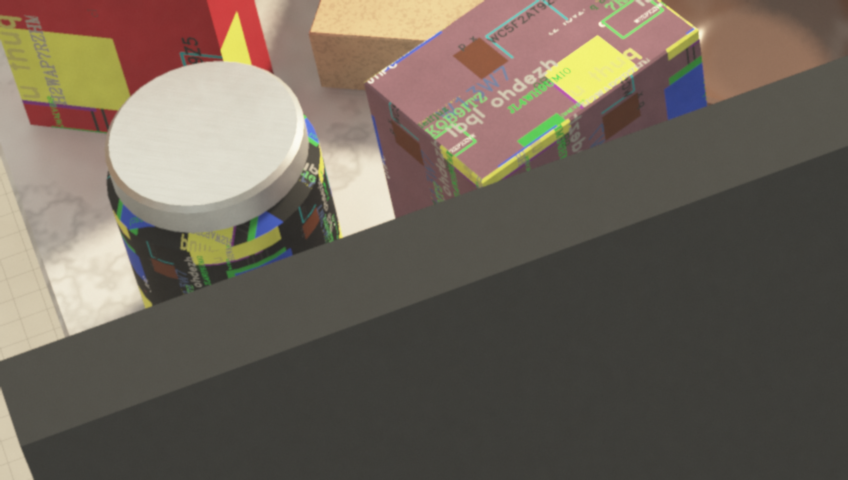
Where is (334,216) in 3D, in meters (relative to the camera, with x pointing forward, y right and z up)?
(1.229, -0.034, 0.009)

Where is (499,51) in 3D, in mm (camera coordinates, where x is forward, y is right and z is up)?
(1118, 26, 65)

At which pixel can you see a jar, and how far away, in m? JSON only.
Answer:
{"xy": [214, 178], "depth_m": 1.179}

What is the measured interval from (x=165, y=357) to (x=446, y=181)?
54.8 cm

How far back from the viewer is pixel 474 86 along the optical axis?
110.9 cm

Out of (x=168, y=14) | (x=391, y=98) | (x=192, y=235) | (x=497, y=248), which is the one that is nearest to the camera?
(x=497, y=248)

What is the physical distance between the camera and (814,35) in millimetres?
1330

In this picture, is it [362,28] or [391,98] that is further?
[362,28]

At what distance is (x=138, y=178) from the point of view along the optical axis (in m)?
1.184

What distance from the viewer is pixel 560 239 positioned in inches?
22.41

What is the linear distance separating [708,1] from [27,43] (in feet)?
0.926

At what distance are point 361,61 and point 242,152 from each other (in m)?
0.163

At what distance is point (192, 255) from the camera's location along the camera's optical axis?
1186 millimetres

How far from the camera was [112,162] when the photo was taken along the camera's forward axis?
119.1 centimetres

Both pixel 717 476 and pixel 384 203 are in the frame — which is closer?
pixel 717 476

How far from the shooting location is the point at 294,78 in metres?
1.364

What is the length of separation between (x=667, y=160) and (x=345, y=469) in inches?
3.23

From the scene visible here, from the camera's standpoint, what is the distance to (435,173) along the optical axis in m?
1.113
